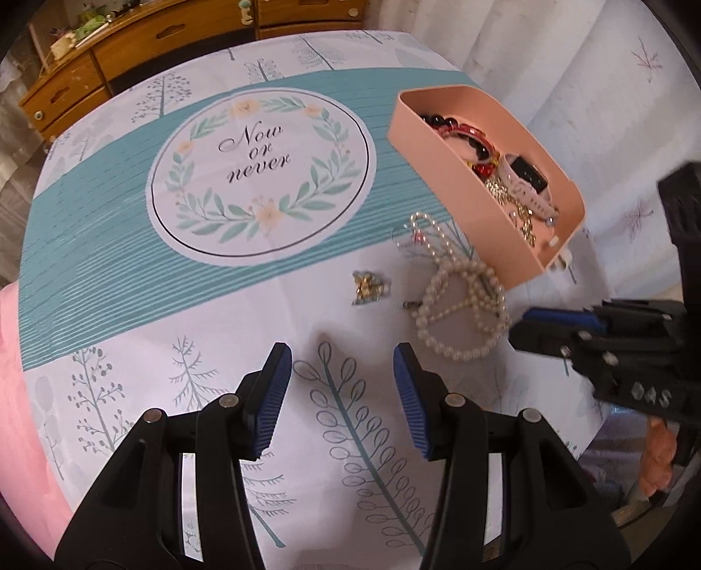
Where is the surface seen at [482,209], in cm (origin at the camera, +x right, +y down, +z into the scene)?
(9.8, -4.7, 16.8)

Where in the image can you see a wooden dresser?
(132, 48)

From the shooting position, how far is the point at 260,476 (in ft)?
0.426

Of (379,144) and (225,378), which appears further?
(379,144)

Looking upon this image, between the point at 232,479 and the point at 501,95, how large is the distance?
0.657 m

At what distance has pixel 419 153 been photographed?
0.643 ft

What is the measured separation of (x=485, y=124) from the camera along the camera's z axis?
23.7 cm

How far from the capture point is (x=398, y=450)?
0.144 meters

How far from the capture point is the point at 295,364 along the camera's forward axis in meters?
0.156

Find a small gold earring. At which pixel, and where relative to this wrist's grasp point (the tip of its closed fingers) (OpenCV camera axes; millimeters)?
(368,285), offset (16, -29, 35)

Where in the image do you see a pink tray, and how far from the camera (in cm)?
(456, 176), 17.4 cm

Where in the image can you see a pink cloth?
(18,386)

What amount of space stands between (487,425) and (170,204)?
24.0cm

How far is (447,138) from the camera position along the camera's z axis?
23.1cm

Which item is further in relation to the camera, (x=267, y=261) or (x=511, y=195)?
(x=511, y=195)

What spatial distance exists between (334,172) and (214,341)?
15.3 centimetres

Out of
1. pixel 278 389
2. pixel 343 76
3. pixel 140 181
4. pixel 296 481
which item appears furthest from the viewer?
pixel 343 76

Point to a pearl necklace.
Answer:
(460, 298)

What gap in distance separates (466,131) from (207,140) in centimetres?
24.8

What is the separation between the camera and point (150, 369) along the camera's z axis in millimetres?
142

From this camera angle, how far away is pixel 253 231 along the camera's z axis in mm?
181

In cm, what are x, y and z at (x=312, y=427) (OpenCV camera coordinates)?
(-1.9, 9.2, 14.5)
